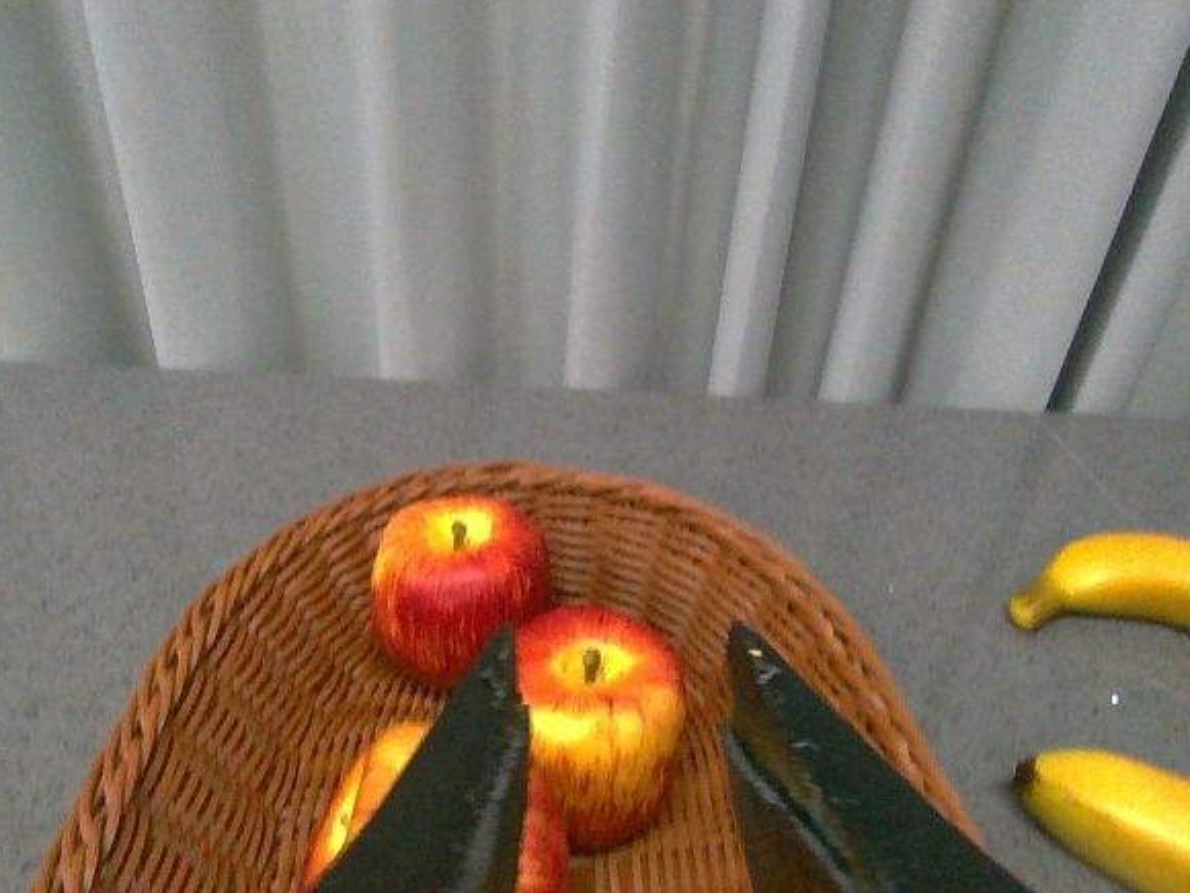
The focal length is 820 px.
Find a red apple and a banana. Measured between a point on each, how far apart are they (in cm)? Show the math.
Red apple: pixel (372, 777), depth: about 21.3 cm
Banana: pixel (1119, 809), depth: about 27.1 cm
Gap in the image plane: about 24.0 cm
Depth gap = 27.1 - 21.3 = 5.8 cm
Total distance = sqrt(gap in the image plane^2 + depth gap^2) = sqrt(24.0^2 + 5.8^2) = 24.7 cm
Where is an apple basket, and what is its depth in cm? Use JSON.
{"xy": [197, 809], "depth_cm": 25.0}
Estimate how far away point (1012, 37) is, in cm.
49.1
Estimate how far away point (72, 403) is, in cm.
56.0
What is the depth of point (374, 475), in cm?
49.0
